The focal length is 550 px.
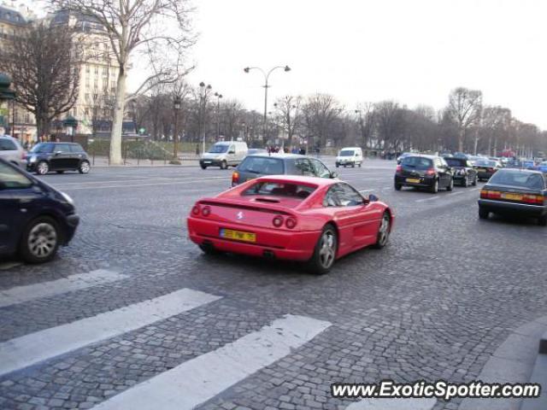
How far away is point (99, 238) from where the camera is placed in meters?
9.05

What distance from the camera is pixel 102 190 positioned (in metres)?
17.8

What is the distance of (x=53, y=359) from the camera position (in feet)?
13.6

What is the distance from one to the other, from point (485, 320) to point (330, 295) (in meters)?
1.66

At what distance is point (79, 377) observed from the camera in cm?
386

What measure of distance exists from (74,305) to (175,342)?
4.73 feet

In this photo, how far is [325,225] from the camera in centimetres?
729

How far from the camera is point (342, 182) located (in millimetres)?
8586

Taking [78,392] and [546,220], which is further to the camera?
[546,220]

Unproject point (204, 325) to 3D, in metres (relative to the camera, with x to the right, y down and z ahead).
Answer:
(-0.63, 1.10, 5.09)

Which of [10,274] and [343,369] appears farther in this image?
[10,274]

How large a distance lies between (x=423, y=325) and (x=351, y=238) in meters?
2.78

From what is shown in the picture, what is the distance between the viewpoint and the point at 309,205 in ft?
24.1

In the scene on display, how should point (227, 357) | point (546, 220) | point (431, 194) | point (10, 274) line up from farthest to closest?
point (431, 194)
point (546, 220)
point (10, 274)
point (227, 357)

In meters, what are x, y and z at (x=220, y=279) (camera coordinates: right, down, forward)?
(-0.65, 0.91, 6.78)

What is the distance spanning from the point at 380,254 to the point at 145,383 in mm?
6004

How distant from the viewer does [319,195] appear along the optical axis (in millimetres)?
7676

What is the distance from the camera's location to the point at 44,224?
281 inches

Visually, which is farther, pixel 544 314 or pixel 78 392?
pixel 544 314

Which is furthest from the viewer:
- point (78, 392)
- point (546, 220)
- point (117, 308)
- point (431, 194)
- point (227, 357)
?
point (431, 194)

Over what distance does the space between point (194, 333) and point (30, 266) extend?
3200 millimetres

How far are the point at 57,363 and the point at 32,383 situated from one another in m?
0.33

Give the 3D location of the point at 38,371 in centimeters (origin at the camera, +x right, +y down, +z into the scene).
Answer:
(-166, 118, 393)
